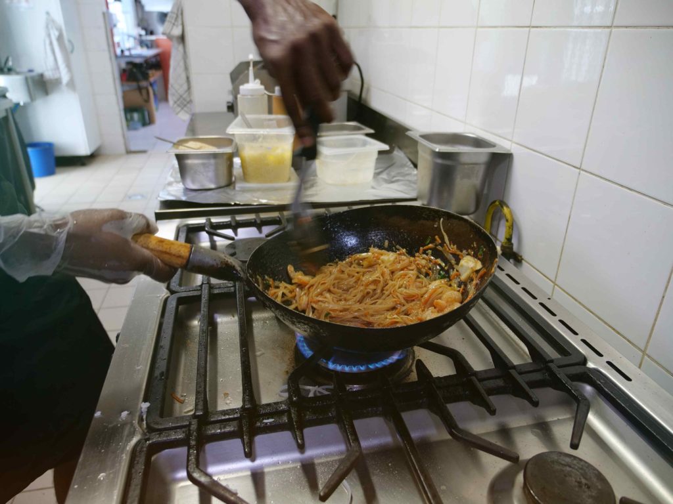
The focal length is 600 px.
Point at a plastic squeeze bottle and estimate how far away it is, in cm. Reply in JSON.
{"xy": [252, 95], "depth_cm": 155.3}
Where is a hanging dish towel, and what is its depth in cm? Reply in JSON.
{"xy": [56, 53], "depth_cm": 293.7}
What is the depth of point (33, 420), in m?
0.950
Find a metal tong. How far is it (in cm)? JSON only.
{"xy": [303, 214], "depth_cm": 89.6}
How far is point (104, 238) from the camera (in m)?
0.784
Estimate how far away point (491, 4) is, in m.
1.004
